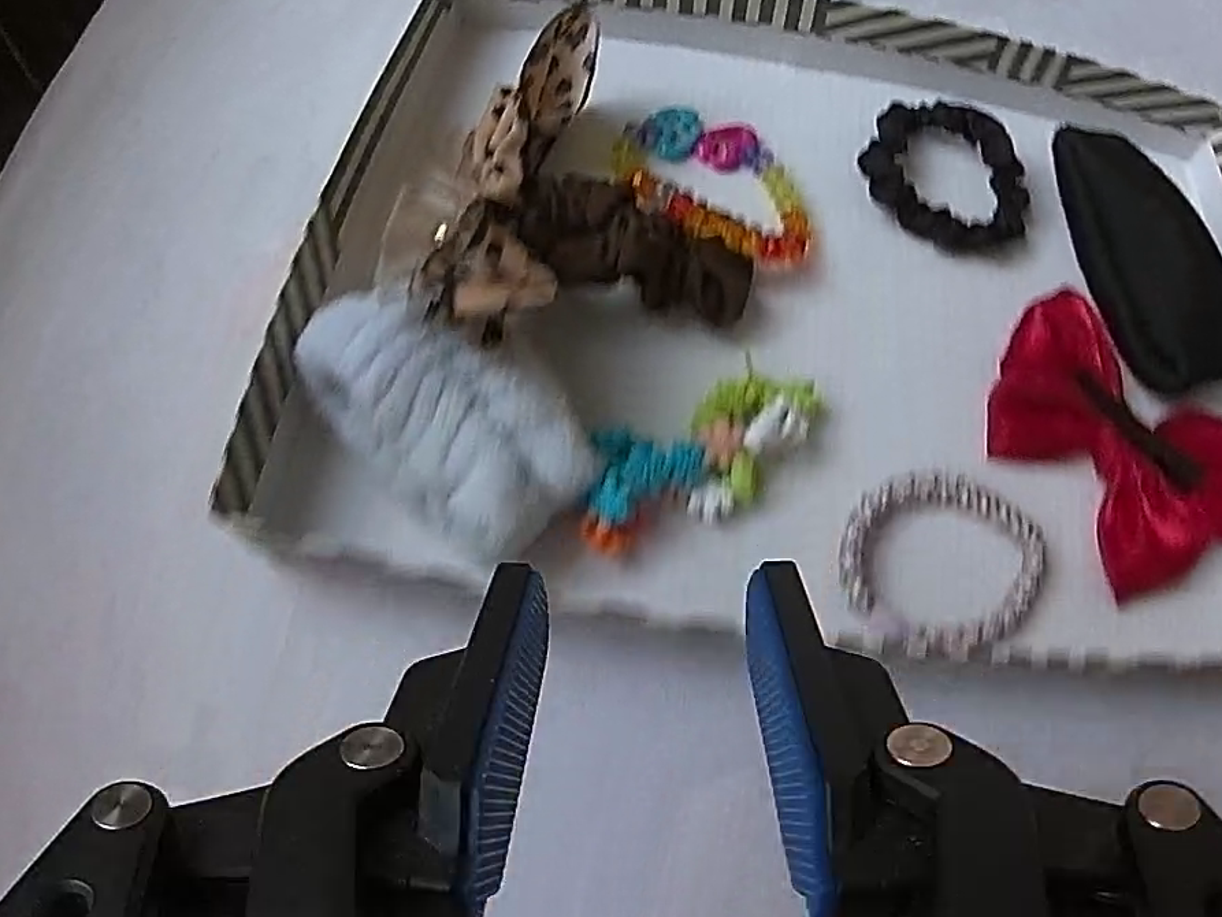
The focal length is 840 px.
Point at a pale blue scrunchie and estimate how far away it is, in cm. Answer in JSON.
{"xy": [461, 431], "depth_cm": 20.4}
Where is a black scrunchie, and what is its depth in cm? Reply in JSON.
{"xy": [940, 227], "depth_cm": 27.1}
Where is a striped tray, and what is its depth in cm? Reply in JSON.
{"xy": [803, 23], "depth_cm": 29.7}
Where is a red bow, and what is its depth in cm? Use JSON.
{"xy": [1177, 481], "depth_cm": 22.3}
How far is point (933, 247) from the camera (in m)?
0.28
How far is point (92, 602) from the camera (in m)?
0.21
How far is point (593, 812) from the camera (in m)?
0.19
